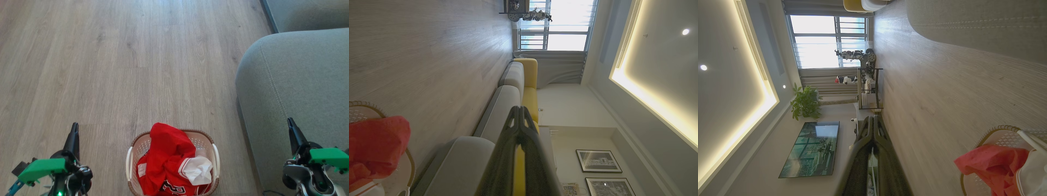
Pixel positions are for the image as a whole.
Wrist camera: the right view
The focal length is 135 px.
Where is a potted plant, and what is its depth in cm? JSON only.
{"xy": [805, 101], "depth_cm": 355.0}
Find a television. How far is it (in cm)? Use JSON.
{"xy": [812, 148], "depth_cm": 260.9}
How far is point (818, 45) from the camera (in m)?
3.75
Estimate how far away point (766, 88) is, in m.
3.23
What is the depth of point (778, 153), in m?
2.63
